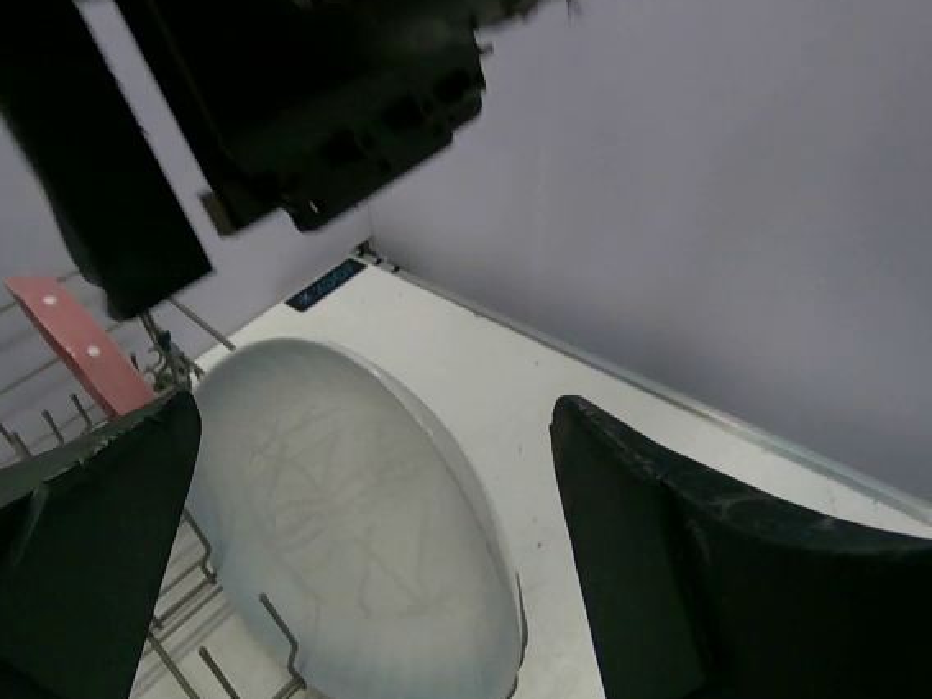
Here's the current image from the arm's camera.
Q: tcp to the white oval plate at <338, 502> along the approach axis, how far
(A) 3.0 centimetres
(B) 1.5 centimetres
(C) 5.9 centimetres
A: C
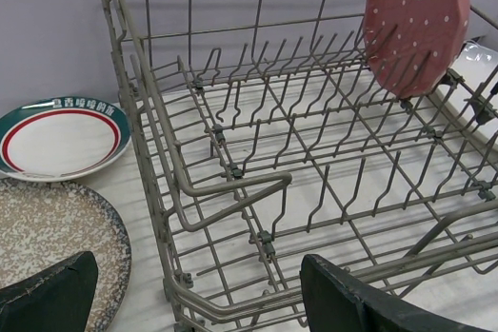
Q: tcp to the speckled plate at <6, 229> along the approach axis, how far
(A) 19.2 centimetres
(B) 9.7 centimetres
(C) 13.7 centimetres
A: A
